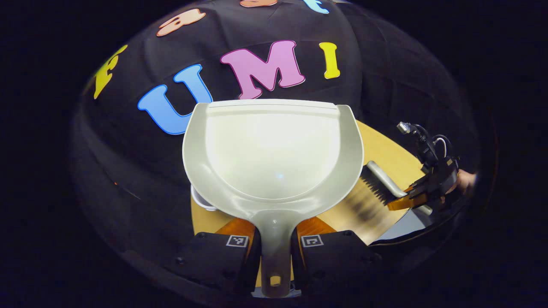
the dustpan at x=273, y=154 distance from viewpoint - 0.14 m
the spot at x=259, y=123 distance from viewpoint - 0.14 m
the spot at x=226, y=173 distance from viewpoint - 0.14 m
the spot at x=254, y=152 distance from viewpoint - 0.14 m
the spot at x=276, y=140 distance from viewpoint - 0.14 m
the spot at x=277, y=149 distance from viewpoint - 0.14 m
